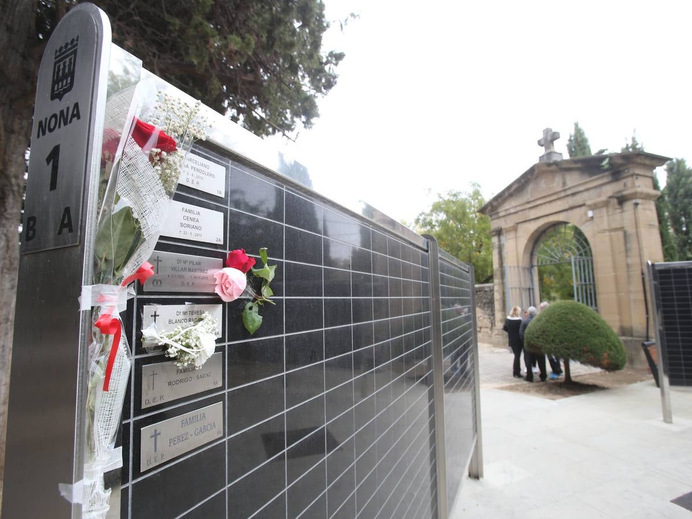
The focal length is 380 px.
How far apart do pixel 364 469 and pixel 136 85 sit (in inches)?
60.8

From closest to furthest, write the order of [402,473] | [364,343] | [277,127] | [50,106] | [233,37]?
[50,106]
[364,343]
[402,473]
[233,37]
[277,127]

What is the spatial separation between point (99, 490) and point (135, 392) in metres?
0.16

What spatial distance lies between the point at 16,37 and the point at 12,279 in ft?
6.46

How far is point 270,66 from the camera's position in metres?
4.91

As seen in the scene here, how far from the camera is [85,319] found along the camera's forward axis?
0.63 m

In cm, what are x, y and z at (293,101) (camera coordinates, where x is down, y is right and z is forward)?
(-225, -75, 547)

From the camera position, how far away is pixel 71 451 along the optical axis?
62 cm

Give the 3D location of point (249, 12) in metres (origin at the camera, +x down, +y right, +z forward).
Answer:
(-2.81, -1.10, 4.37)

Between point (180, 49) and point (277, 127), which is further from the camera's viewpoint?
point (277, 127)

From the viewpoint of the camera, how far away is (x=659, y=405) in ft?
18.6

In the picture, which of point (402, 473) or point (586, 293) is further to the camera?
point (586, 293)

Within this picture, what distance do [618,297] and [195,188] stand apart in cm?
1084

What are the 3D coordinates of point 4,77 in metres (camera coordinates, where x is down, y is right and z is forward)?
(-1.43, -2.68, 3.09)

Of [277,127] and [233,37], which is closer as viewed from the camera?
[233,37]

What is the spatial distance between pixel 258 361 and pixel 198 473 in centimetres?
29

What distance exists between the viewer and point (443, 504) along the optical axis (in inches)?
102

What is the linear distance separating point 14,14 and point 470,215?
74.4 feet

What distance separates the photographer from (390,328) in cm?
197

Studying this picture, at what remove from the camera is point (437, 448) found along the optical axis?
8.59 feet

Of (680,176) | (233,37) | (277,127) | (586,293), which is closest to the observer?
(233,37)

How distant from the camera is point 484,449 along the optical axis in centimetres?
429

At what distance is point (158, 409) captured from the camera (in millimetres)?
786
